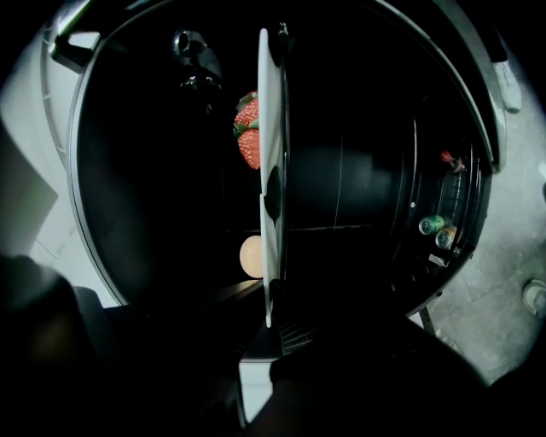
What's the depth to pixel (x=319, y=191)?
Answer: It's about 35.8cm away.
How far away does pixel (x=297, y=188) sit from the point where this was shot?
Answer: The depth is 35.7cm.
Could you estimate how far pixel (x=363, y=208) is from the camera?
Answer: That's 37.4cm.
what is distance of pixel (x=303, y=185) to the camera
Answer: Around 35.5cm.
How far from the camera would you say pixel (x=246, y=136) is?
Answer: Roughly 10.8cm from the viewpoint.
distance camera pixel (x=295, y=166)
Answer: Roughly 33.9cm from the viewpoint.
